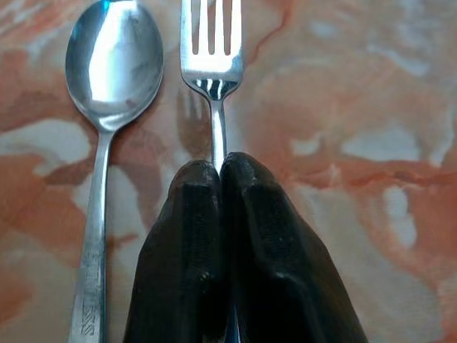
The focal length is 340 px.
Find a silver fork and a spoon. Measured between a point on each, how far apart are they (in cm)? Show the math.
Silver fork: at (214, 74), depth ≈ 13.4 cm
Spoon: at (114, 53), depth ≈ 13.6 cm
Difference in the image plane ≈ 4.1 cm
Depth difference = 13.6 - 13.4 = 0.2 cm
Total distance = √(difference in the image plane² + depth difference²) = √(4.1² + 0.2²) = 4.1 cm
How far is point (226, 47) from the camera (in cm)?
14.2
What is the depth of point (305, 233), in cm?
6.6
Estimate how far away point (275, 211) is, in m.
0.068
